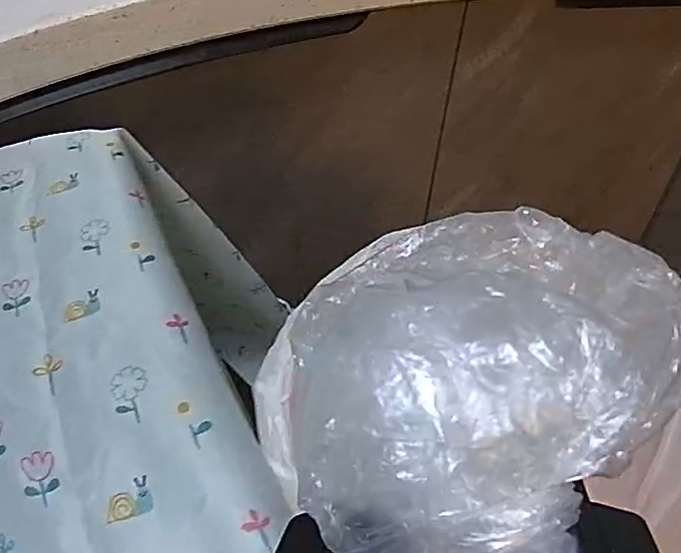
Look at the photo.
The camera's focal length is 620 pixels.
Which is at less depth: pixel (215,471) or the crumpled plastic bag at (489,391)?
crumpled plastic bag at (489,391)

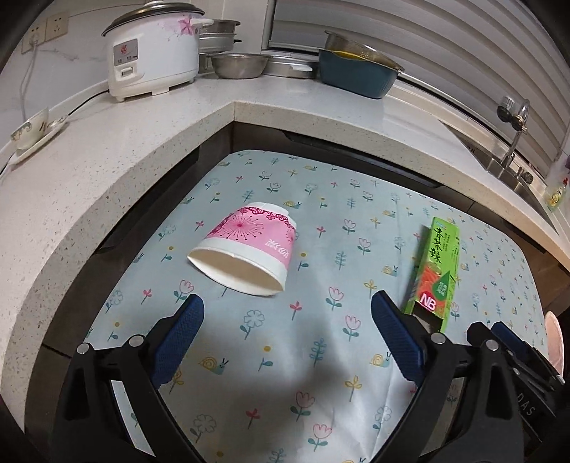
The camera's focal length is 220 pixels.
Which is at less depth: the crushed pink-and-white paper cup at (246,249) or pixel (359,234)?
crushed pink-and-white paper cup at (246,249)

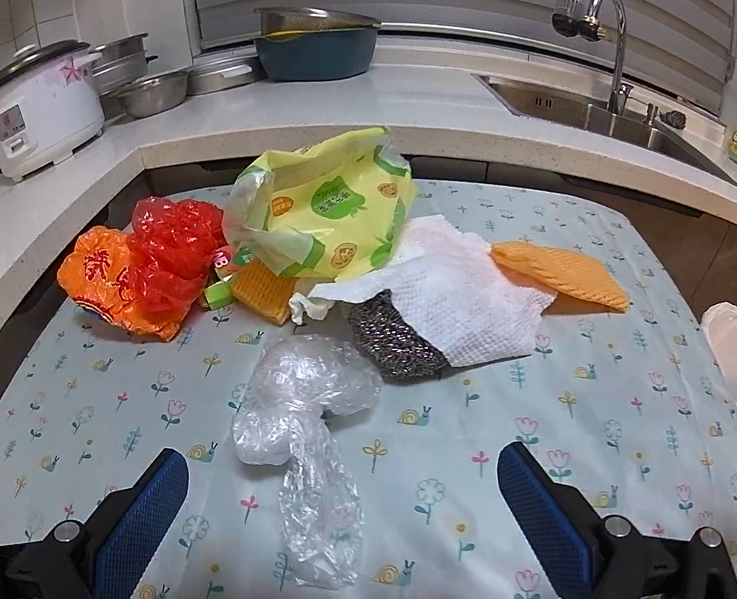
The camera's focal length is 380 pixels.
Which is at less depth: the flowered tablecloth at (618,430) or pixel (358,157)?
flowered tablecloth at (618,430)

